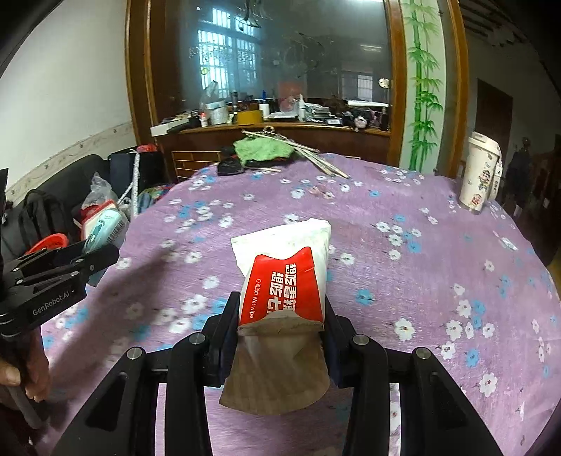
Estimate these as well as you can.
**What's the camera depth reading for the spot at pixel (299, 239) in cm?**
14.6 centimetres

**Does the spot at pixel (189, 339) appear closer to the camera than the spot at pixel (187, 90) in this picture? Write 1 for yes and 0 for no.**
1

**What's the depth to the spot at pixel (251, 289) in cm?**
11.4 centimetres

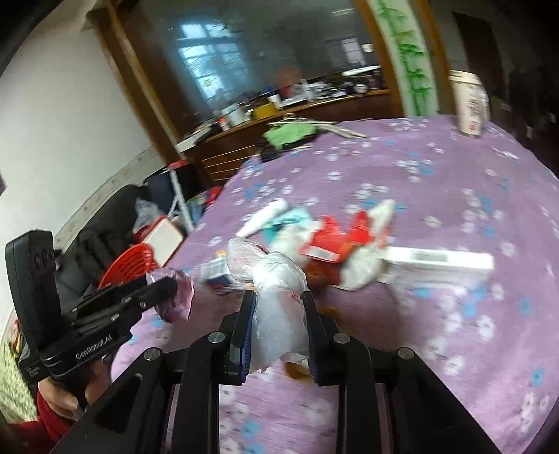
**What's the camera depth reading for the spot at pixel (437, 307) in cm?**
16.4 centimetres

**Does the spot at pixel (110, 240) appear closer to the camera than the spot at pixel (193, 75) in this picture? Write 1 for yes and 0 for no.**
1

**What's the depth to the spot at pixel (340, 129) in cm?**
55.8 centimetres

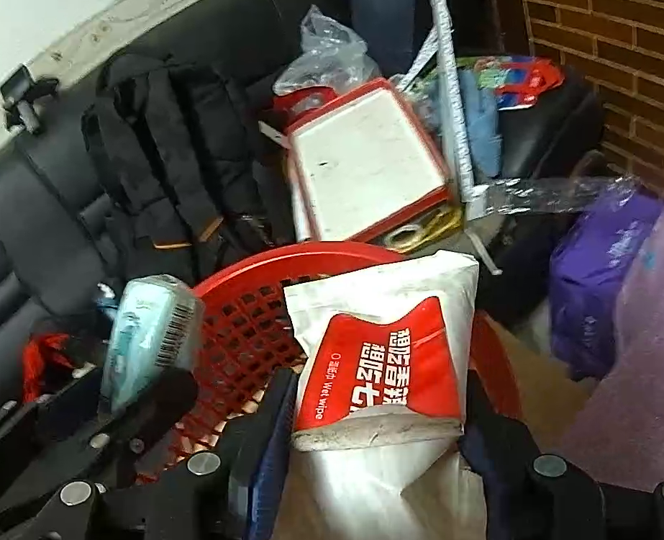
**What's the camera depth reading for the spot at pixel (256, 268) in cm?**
24.4 centimetres

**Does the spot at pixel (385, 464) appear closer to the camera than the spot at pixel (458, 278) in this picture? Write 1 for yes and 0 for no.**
1

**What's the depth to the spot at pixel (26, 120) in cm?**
76.6 centimetres

